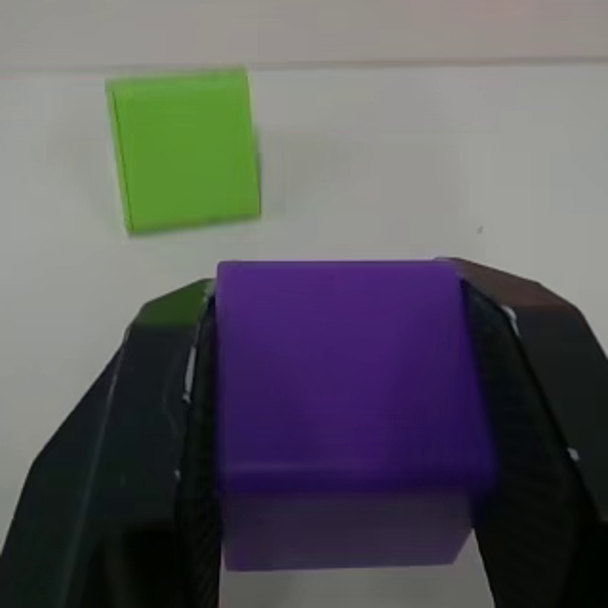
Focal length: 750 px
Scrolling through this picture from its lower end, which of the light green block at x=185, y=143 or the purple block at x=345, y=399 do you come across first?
the purple block

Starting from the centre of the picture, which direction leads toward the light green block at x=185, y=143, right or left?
left

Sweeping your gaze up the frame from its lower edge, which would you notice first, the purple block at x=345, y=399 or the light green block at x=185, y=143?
the purple block

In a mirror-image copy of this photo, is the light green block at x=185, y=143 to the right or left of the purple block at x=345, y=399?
right

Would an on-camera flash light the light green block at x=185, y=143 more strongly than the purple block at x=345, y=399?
no

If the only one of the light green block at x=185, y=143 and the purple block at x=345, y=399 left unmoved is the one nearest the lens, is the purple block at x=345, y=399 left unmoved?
yes

